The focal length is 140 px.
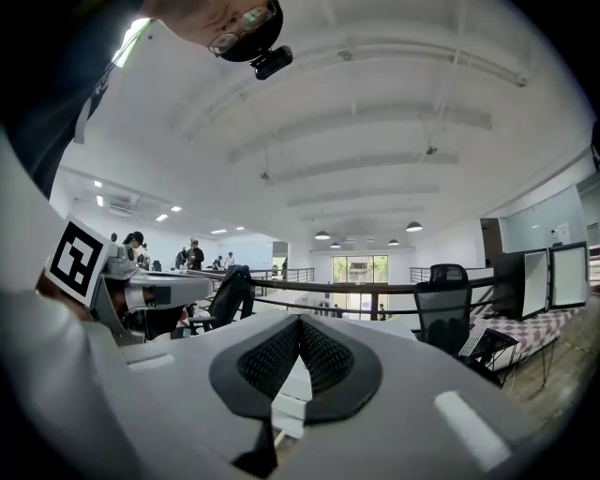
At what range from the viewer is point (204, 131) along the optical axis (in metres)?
1.81

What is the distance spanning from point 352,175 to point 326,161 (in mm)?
805

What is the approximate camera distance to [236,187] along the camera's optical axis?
322.5 cm

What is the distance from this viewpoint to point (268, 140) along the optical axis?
2.27 meters

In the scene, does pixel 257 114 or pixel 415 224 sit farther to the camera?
pixel 415 224

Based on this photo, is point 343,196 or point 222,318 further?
point 343,196

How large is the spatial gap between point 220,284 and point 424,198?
5433 millimetres

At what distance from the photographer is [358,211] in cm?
471.1

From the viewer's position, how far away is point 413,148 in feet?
7.03

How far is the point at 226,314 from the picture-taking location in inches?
47.01

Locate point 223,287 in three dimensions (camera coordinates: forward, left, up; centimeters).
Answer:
(131.9, 78.5, -45.5)

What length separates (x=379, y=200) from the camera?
3980 millimetres

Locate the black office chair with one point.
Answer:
(448, 301)

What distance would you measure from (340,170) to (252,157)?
1997 millimetres

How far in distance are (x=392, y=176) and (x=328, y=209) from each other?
7.406ft

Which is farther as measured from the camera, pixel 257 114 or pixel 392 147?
pixel 392 147

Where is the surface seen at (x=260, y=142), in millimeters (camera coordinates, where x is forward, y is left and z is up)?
(2293, 755, 1907)

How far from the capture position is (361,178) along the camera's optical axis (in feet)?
10.82
